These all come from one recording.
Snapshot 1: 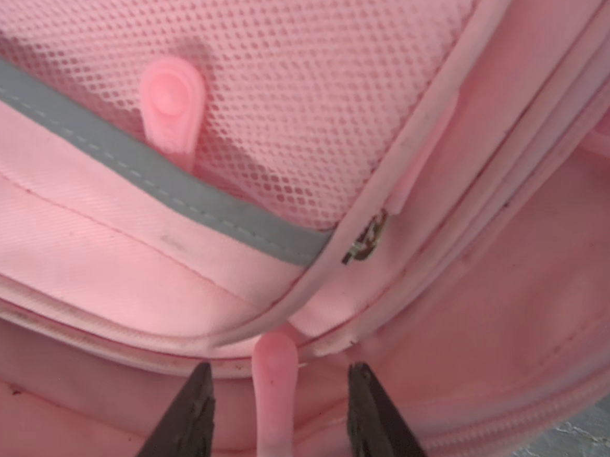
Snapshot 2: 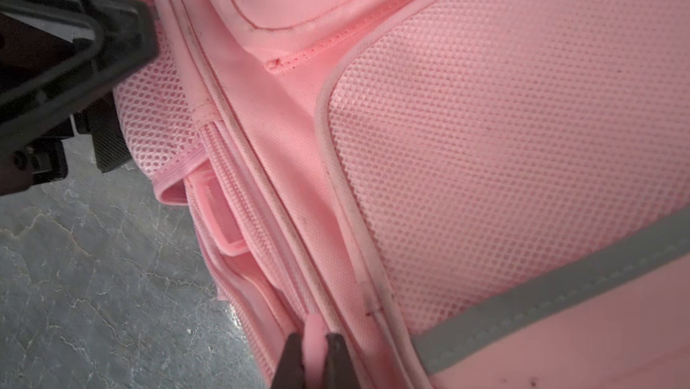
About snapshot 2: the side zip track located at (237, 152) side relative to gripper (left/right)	left
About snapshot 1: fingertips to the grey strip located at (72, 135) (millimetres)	79
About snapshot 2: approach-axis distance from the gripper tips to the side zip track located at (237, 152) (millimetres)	51
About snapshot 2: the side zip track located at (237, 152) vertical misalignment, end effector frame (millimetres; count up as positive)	+32
